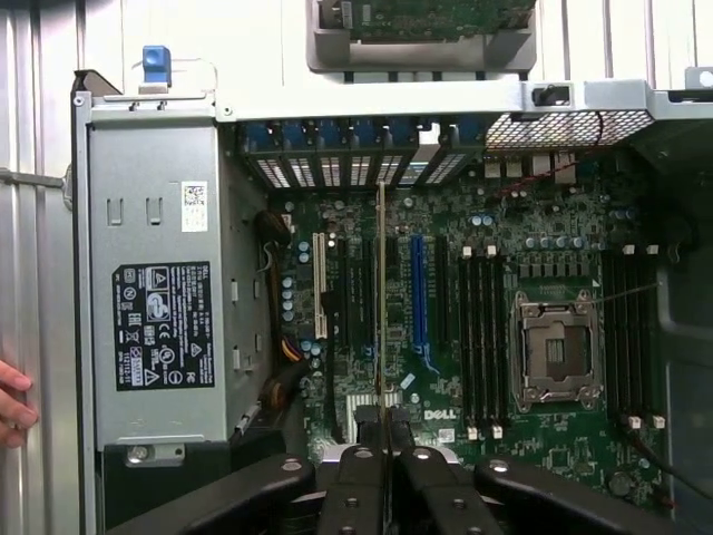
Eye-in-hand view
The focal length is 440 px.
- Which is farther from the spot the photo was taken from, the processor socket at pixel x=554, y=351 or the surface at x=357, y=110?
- the processor socket at pixel x=554, y=351
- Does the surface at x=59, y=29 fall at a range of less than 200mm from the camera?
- no
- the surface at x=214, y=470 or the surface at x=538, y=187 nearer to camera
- the surface at x=214, y=470
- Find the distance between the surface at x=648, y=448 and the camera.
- 337mm
